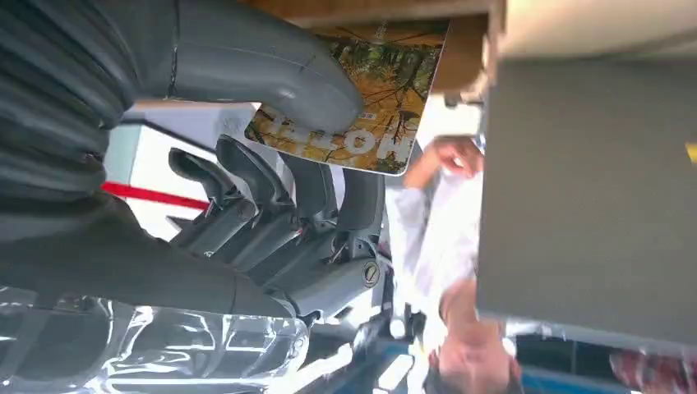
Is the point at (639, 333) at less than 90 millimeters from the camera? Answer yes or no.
No.

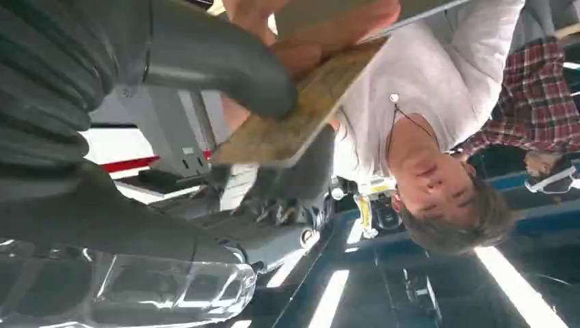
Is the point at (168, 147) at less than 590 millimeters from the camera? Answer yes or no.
No.

